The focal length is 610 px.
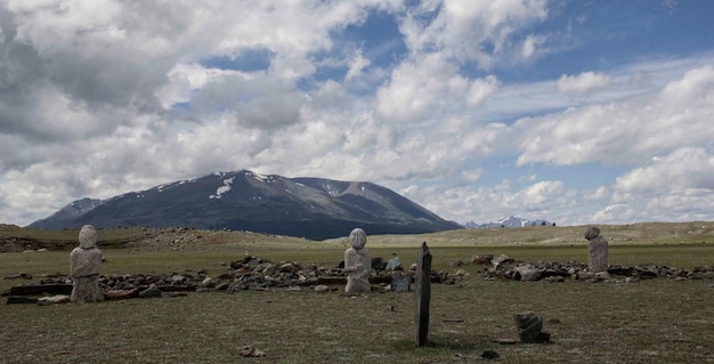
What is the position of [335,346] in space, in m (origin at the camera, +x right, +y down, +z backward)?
(-0.52, 4.01, -14.79)

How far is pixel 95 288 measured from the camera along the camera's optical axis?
1023 inches

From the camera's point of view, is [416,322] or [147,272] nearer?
[416,322]

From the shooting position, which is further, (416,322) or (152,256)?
(152,256)

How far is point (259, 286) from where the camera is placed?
30438mm

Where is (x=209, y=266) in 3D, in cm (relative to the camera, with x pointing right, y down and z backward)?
(-1154, 659, -4728)

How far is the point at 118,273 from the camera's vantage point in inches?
1649

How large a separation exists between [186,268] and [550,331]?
33.6 meters

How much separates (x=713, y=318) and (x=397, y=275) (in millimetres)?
14167

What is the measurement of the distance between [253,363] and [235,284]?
1831 centimetres

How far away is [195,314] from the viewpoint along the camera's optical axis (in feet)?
70.5

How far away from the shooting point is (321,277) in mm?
31766

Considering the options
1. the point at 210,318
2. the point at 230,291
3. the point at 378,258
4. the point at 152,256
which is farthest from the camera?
the point at 152,256

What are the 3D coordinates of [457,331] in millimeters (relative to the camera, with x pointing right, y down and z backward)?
(2820, 4174, -16906)

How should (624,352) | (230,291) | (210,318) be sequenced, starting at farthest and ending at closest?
(230,291) > (210,318) > (624,352)

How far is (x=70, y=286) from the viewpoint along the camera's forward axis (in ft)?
95.3

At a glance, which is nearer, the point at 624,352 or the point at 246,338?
the point at 624,352

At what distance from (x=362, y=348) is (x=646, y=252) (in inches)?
2176

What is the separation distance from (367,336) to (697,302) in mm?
13270

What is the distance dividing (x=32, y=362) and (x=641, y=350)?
1355cm

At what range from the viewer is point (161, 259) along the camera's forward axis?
2357 inches

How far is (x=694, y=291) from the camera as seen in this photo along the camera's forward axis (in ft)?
83.9

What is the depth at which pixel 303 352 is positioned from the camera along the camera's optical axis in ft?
46.3
